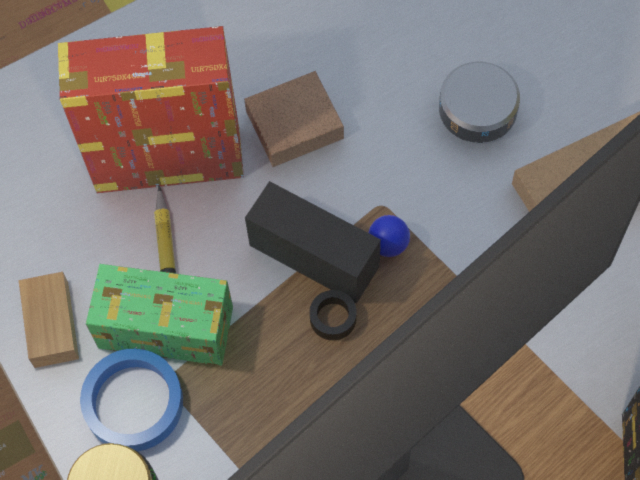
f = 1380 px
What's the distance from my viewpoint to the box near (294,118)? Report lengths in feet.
4.8 ft.
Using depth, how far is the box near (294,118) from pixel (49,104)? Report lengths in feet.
0.9 ft.
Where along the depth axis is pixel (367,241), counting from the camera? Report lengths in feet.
4.4 ft.
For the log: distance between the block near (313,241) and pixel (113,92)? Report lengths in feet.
0.8 ft.
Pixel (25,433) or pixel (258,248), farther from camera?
Pixel (25,433).
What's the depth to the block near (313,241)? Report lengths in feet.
4.5 ft.
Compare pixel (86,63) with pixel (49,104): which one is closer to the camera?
Pixel (86,63).
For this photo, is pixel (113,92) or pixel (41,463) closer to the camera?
Pixel (113,92).
